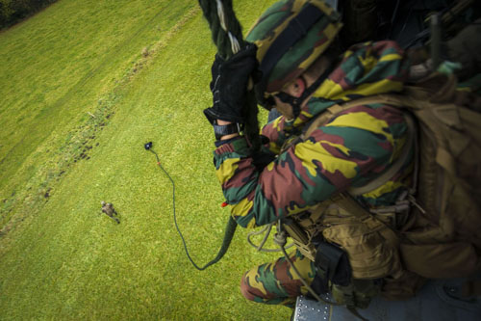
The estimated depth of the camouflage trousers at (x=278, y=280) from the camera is 113.6 cm.
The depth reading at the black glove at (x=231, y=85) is 77.0 cm.
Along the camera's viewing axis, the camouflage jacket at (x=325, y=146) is 73.6 cm out.
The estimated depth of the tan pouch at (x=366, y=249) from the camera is 84.7 cm.
